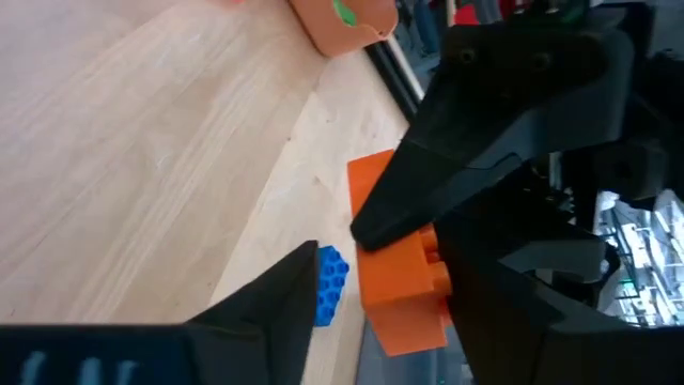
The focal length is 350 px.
The camera sees point (429,152) at a depth of 10.4 centimeters.
The vector from point (59,45) to point (578,259) has a length of 27.2 centimeters.
Seen from the camera, point (668,163) lies at a depth of 11.5 centimeters.
The depth of point (578,259) is 12.5 centimeters.
The estimated depth of point (141,41) from the camera is 23.2 centimeters.
The segment joining point (141,41) and point (523,95) has a length of 24.2 centimeters.
